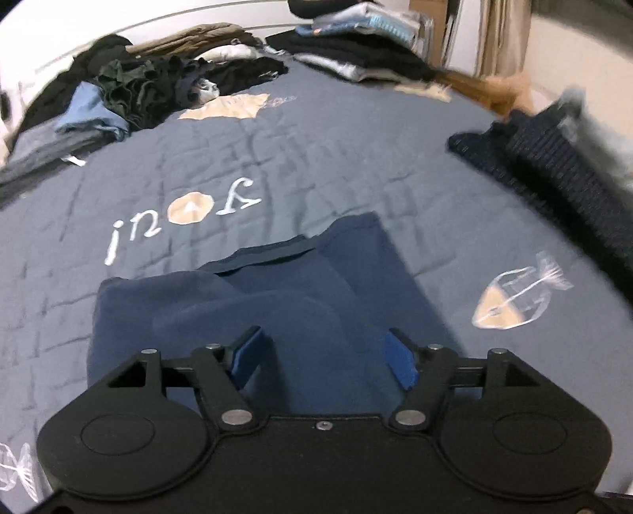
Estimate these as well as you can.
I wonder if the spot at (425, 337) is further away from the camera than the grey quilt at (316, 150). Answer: No
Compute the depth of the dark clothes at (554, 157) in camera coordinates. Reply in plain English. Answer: The depth is 26.9 cm.
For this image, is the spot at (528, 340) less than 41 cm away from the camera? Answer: Yes
